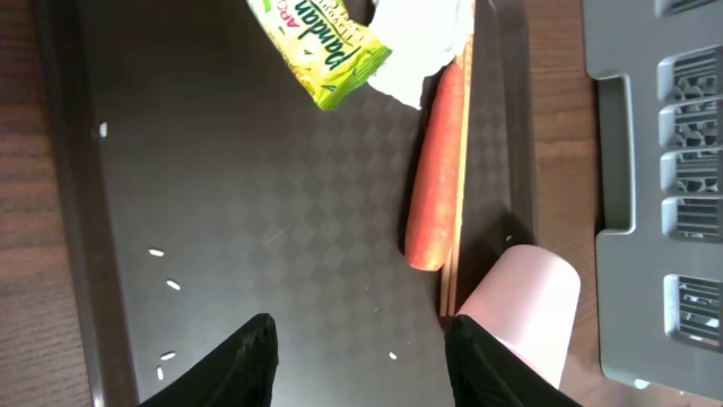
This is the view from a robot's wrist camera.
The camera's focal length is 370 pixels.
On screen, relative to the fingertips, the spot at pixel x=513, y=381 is lower.
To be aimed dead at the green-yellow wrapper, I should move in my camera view up.
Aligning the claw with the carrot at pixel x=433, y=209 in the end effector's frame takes 4.4 centimetres to the right and 3.3 centimetres down.
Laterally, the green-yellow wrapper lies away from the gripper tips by 1.8 centimetres to the left.
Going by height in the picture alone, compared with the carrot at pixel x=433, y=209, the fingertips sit lower.
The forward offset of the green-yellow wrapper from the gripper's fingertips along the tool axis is 15.5 centimetres.
